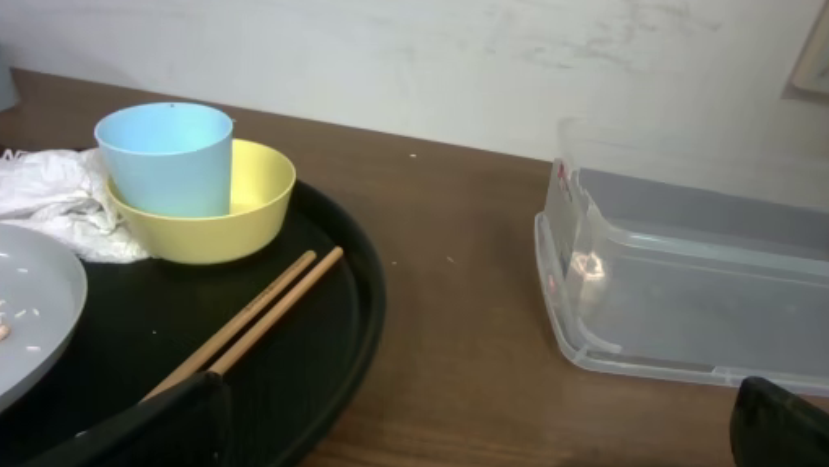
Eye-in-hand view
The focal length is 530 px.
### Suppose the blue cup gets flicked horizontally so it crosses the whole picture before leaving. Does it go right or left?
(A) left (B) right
(B) right

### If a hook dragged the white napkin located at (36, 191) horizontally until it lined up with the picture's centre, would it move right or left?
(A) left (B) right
(B) right

